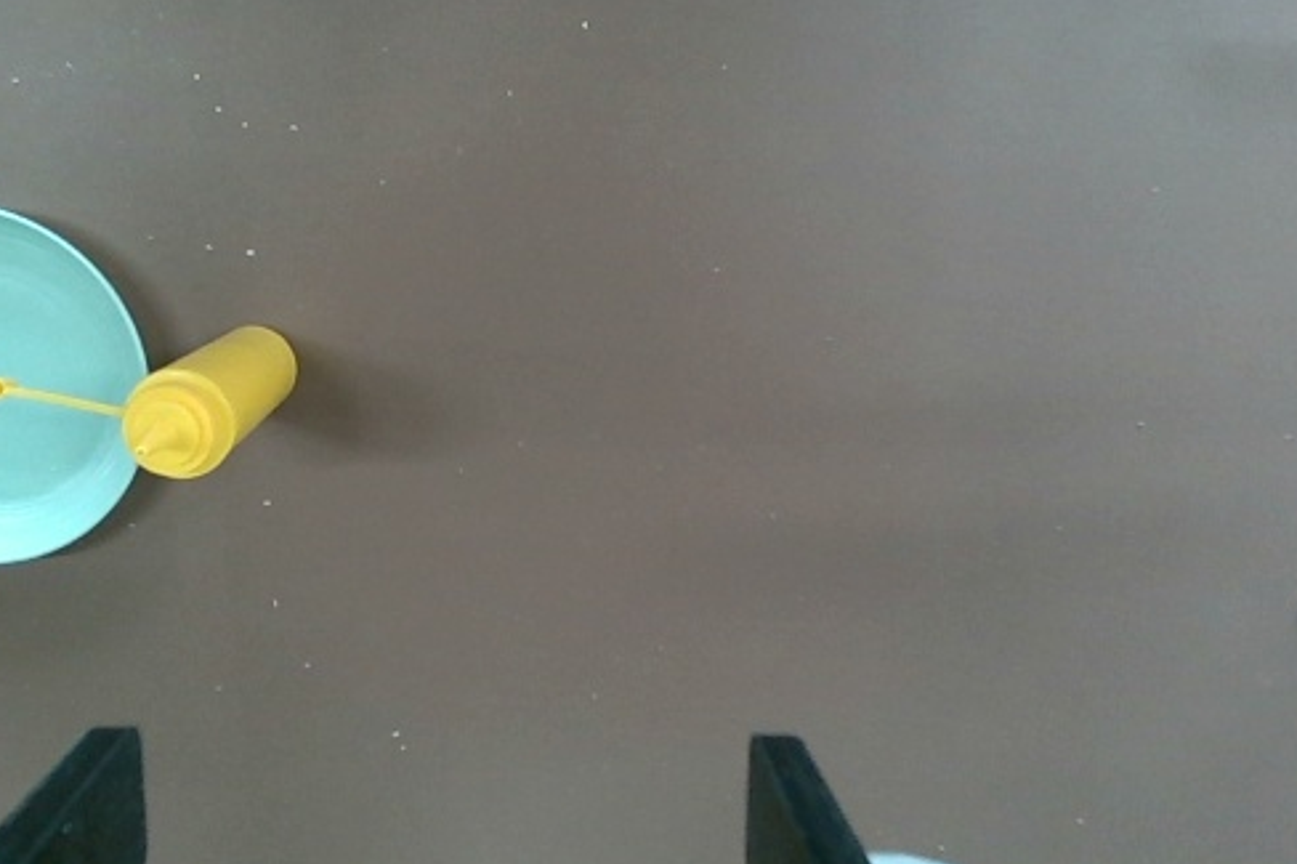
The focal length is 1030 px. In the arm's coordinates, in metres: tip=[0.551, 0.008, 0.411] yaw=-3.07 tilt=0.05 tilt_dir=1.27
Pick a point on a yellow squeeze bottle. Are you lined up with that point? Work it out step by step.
Yellow squeeze bottle: at (203, 402)
Where the gripper would land: (510, 372)
Error right in the picture ≈ -0.126 m
Error up in the picture ≈ 0.010 m, ignoring height (the point only appears below the landing spot because of the viewpoint)
Picture right, in the arm's axes = (cos(yaw), sin(yaw)) = (cos(-3.07), sin(-3.07)) = (-0.997, -0.072)
Picture up, in the arm's axes = (-sin(yaw), cos(yaw)) = (0.072, -0.997)
Move = error right · picture right + error up · picture up = -0.126 · (-0.997, -0.072) + 0.010 · (0.072, -0.997) = (0.126, -0.001) m
Target = tip + move = (0.551, 0.008) + (0.126, -0.001) = (0.677, 0.007) m
Length of the move = √(0.126² + (-0.001)²) = 0.126 m
Lined up (within 0.02 m)? 0.126 ≥ 0.02, so no
